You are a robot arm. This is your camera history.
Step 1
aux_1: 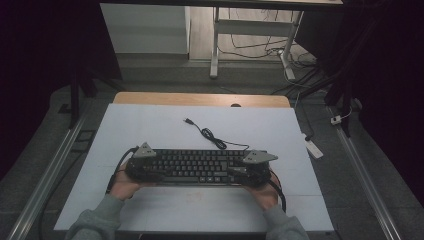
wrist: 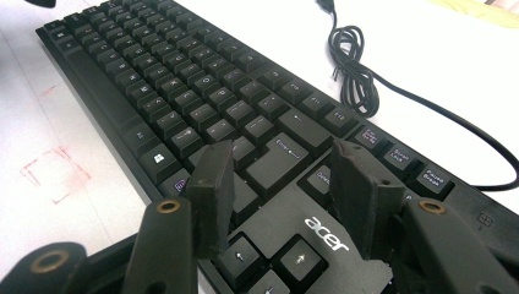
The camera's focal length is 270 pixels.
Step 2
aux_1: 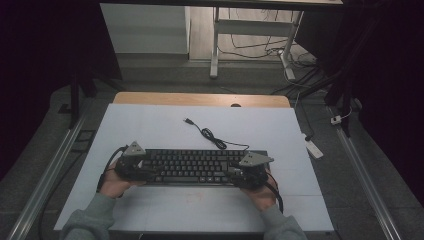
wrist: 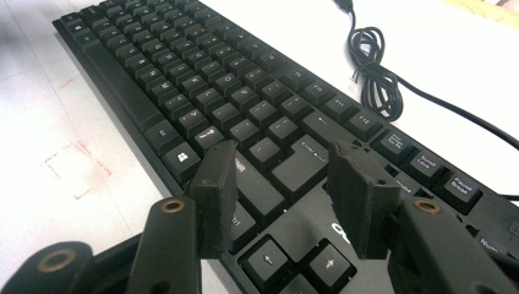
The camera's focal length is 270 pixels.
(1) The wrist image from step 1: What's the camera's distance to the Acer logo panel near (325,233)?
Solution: The depth is 12.5 cm.
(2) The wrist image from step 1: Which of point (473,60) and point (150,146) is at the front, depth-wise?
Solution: Point (150,146) is closest.
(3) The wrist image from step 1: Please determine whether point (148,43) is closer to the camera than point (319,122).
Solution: no
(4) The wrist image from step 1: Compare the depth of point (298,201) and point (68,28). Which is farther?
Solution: Point (68,28) is farther.
